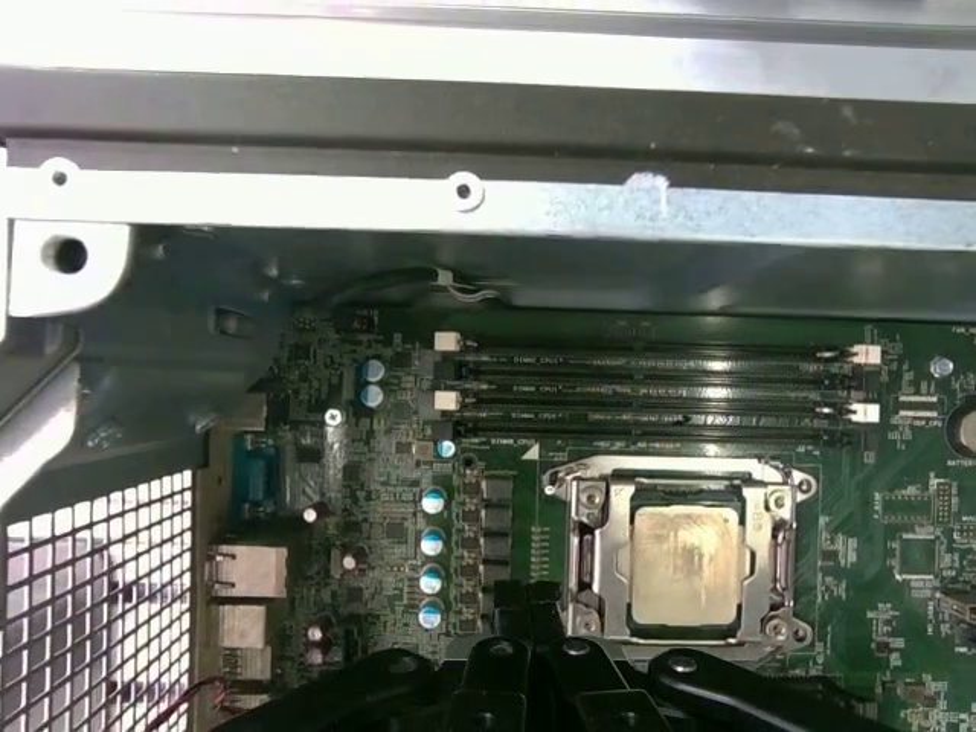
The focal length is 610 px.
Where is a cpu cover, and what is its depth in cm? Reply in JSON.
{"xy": [607, 568], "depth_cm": 21.7}
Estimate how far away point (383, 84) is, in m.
0.074
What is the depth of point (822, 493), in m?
0.226
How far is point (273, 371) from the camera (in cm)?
22.1
